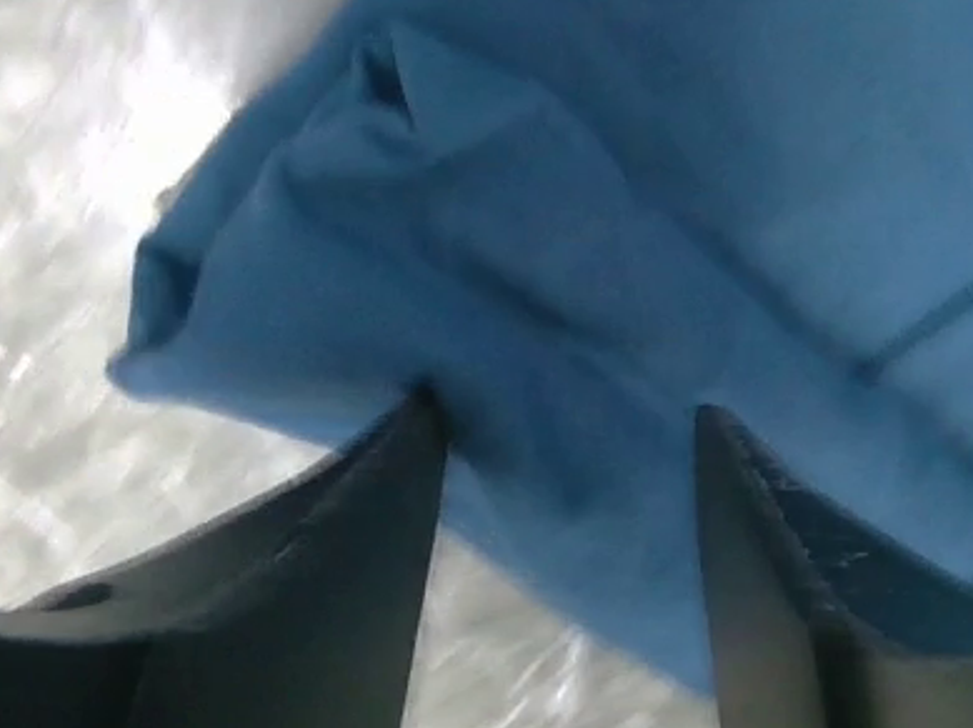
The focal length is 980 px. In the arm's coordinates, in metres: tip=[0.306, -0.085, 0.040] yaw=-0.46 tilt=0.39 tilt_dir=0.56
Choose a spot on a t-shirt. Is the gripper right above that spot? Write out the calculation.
T-shirt: at (806, 128)
Going straight down, the gripper lands at: (544, 349)
Offset right in the image ~ 0.049 m
Offset up in the image ~ 0.031 m
Image right, in the arm's axes = (cos(yaw), sin(yaw)) = (cos(-0.46), sin(-0.46)) = (0.896, -0.444)
Image up, in the arm's axes = (-sin(yaw), cos(yaw)) = (0.444, 0.896)
Move = offset right * image right + offset up * image up = 0.049 * (0.896, -0.444) + 0.031 * (0.444, 0.896) = (0.058, 0.006) m
Goal = tip + move = (0.306, -0.085) + (0.058, 0.006) = (0.364, -0.079) m
Distance to move = sqrt(0.058**2 + 0.006**2) = 0.058 m
Lined up (within 0.02 m)? 0.058 >= 0.02, so no
